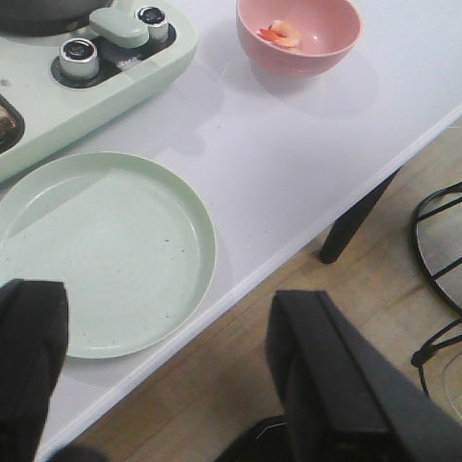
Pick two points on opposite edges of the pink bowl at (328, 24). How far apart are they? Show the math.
Actual size ≈ 12.2 cm
Edges: (239, 38), (357, 38)
Apparent size = 357 − 239 = 118 px
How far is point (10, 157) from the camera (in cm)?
37.7
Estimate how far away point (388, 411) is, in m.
0.074
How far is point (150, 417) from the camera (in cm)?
105.6
